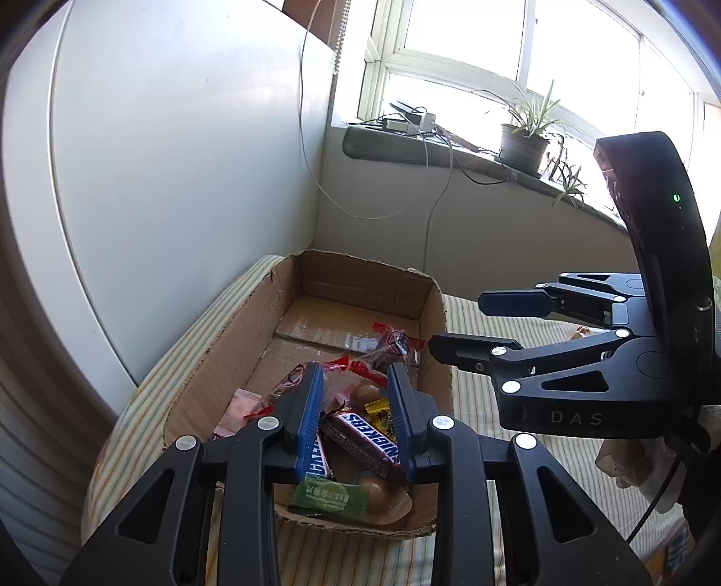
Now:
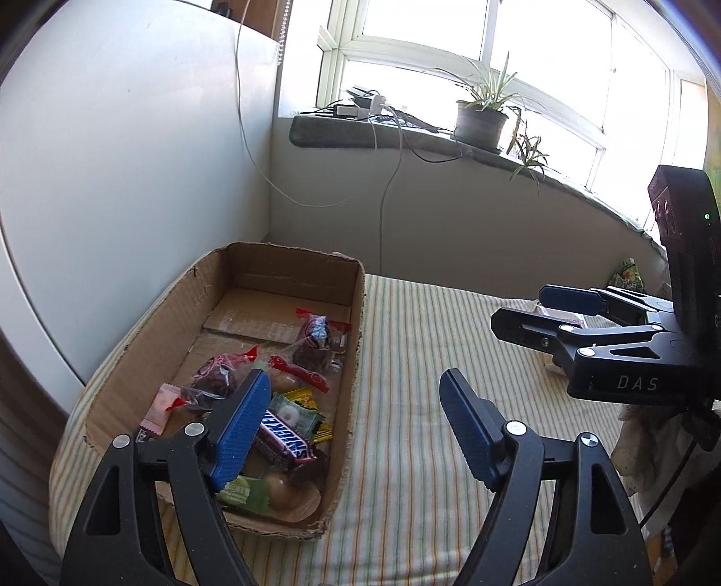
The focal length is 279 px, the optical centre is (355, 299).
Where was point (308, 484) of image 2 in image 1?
[400, 489]
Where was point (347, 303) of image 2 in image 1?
[416, 317]
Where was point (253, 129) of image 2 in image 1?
[310, 136]
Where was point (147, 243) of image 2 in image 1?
[212, 241]
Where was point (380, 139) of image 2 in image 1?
[431, 157]
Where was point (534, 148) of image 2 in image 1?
[575, 176]
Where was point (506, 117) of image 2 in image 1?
[547, 143]
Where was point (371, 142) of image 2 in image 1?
[421, 159]
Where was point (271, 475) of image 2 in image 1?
[366, 480]
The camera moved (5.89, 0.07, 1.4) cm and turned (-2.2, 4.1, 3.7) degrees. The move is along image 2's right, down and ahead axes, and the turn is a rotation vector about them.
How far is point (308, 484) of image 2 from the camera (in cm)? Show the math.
Match in image 1: (400, 489)
Lens distortion: too large to triangulate
Depth by eye ≈ 15.6 cm
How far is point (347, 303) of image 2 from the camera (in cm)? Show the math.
Match in image 1: (416, 317)
Lens distortion: small
With the camera's turn undone = (416, 317) rotated by (2.2, -4.1, -3.7) degrees = (396, 303)
Parallax in x = 396 − 347 = 49 px
Pixels from centre = 396 − 355 = 41 px
Depth = (focal length × move right − pixels from centre × move ahead) ÷ parallax = (279 × 5.89 − 41 × 1.4) ÷ 49 = (1643.31 − 57.4) ÷ 49 = 1585.91 ÷ 49 = 32.4 cm
